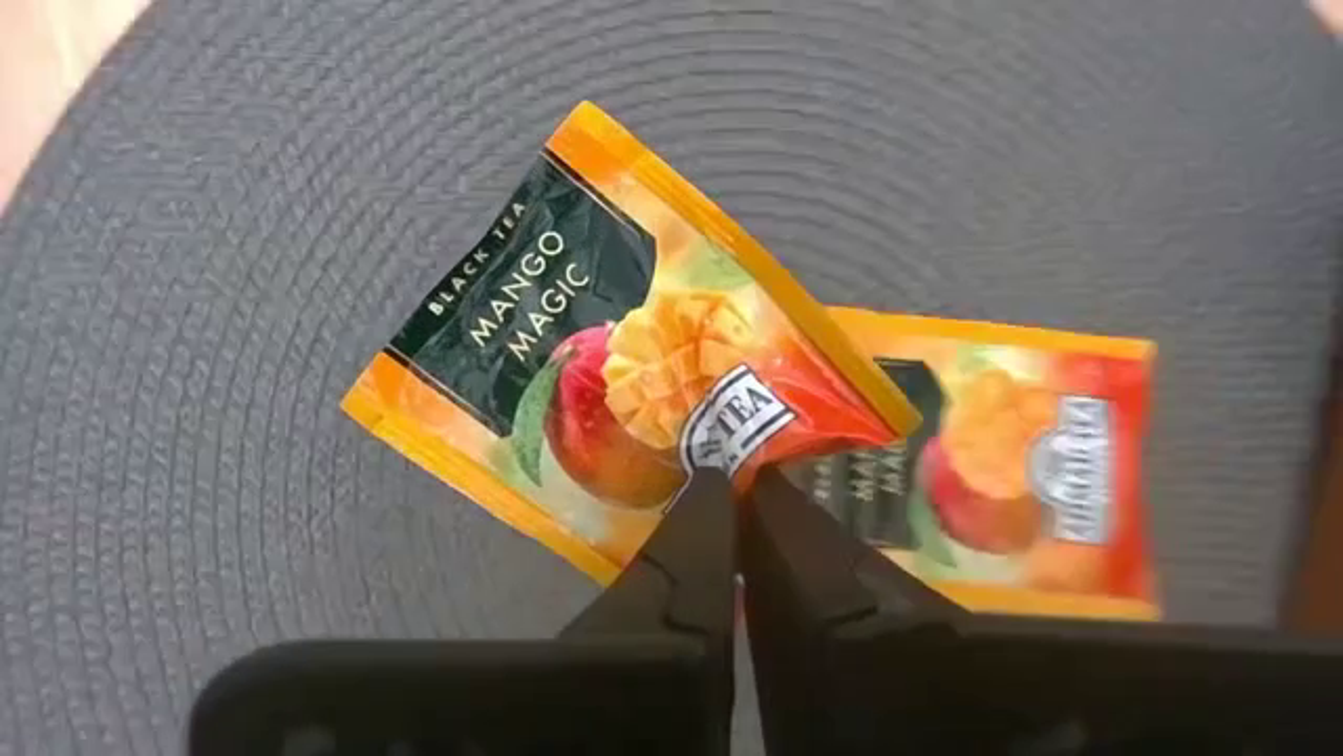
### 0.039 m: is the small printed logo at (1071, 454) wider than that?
No

